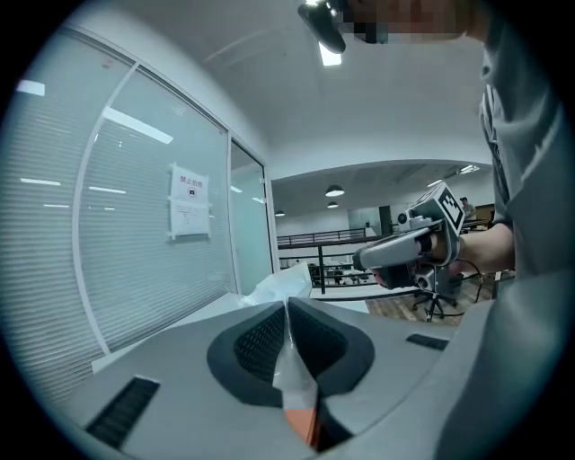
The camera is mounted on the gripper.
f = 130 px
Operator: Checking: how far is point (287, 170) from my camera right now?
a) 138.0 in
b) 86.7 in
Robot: b) 86.7 in
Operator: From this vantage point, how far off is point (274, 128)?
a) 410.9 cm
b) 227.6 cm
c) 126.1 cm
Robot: b) 227.6 cm
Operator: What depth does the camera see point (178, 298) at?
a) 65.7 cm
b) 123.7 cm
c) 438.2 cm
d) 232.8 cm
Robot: a) 65.7 cm
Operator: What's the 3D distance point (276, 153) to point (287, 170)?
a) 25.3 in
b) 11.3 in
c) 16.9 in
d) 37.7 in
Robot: c) 16.9 in
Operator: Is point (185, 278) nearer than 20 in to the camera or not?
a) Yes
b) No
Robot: b) No
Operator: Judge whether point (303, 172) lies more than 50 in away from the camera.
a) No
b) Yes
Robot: b) Yes
